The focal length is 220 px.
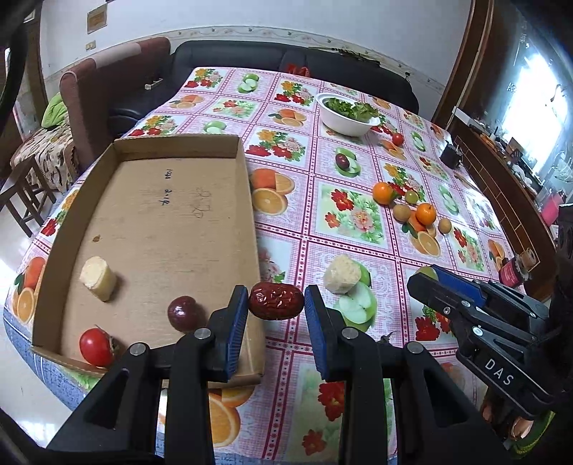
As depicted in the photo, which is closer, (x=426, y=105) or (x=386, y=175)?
(x=386, y=175)

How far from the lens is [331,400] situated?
142mm

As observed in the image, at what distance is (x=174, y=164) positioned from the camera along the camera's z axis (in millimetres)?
285

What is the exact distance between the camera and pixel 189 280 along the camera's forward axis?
18.8 centimetres

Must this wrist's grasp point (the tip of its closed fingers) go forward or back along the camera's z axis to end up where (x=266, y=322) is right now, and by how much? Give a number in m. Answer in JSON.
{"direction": "forward", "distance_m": 0.052}

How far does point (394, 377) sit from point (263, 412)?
0.12 metres

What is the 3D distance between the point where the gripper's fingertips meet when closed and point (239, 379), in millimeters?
65

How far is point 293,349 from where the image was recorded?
6.71 inches

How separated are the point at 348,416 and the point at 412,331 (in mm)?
201

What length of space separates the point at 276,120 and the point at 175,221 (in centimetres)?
31.4

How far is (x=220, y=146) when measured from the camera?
296mm

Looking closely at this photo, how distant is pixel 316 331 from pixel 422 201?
0.37 metres

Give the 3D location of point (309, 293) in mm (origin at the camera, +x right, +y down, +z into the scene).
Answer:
(18, 31, 113)

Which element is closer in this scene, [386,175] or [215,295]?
[215,295]

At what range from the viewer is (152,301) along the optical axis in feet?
0.55

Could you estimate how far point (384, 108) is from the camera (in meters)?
0.51

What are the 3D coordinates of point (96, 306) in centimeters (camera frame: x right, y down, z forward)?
(-16.8, 6.7, 14.8)

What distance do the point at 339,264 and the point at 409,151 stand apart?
454mm

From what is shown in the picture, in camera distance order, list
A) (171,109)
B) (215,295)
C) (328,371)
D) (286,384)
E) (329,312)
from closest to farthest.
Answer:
(328,371), (329,312), (286,384), (215,295), (171,109)

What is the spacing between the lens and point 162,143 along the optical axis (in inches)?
10.83

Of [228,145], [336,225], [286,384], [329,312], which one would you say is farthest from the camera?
[228,145]

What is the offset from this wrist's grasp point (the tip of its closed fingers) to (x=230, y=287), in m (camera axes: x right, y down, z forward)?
(-0.041, 0.013, 0.062)

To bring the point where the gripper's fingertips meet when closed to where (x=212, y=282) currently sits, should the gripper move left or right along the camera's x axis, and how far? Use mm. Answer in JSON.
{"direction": "left", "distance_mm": 57}

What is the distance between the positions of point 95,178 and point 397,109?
0.76m

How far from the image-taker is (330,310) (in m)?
0.10

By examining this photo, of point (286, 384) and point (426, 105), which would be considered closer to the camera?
point (286, 384)

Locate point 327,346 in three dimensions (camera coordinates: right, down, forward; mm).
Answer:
(19, 42, 74)
